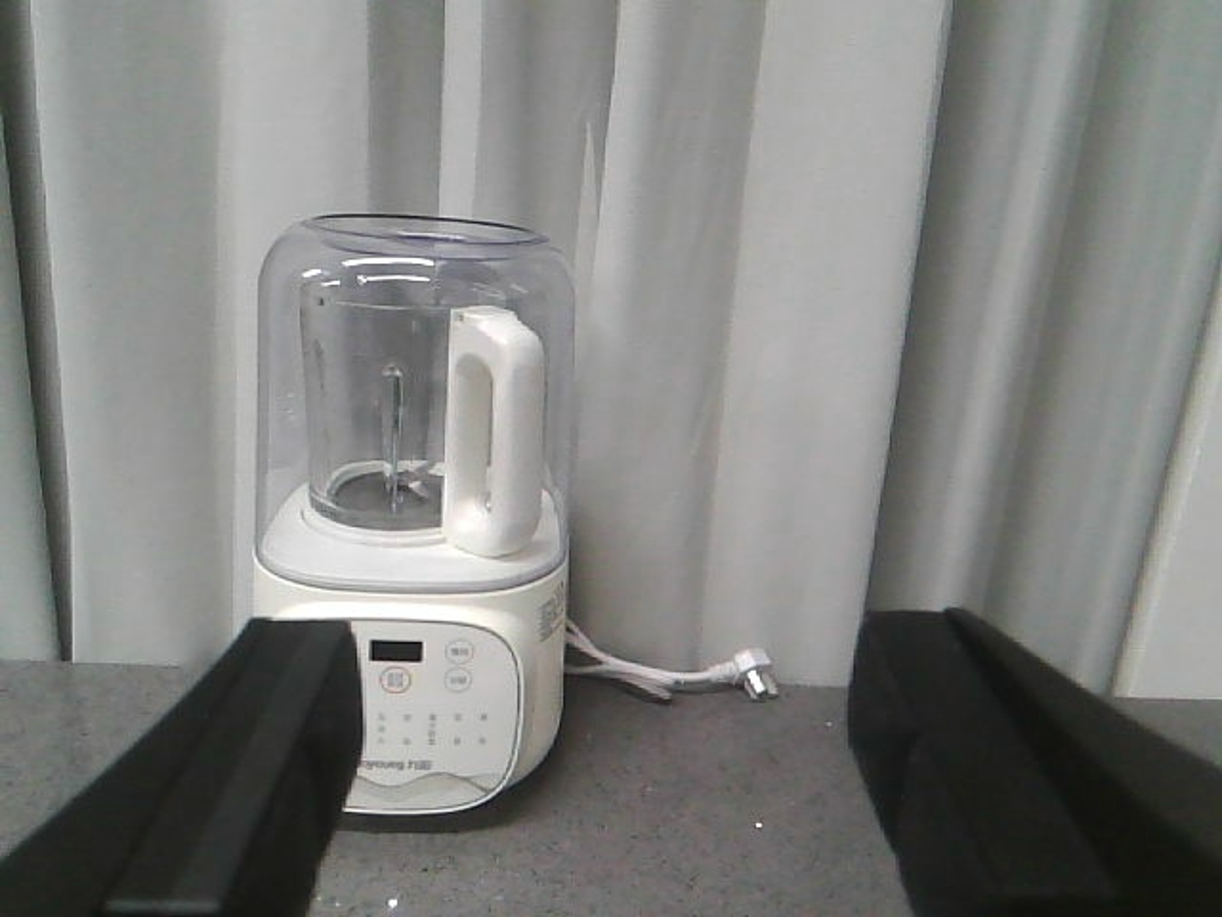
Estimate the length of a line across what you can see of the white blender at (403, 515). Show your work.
Real size ~ 19.9 cm
Opposite edges: (257, 512), (565, 519)
Size in pixels = sqrt((565 - 257)**2 + (519 - 512)**2) = 308 px
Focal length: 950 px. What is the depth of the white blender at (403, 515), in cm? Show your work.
Depth = focal length * real size / size in pixels = 950 * 19.9 / 308 = 61.4 cm
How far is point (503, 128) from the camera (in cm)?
67.0
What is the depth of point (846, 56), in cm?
67.7
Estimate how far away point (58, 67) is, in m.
0.616
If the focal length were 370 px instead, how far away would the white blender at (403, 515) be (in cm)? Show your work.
Depth = focal length * real size / size in pixels = 370 * 19.9 / 308 = 23.9 cm
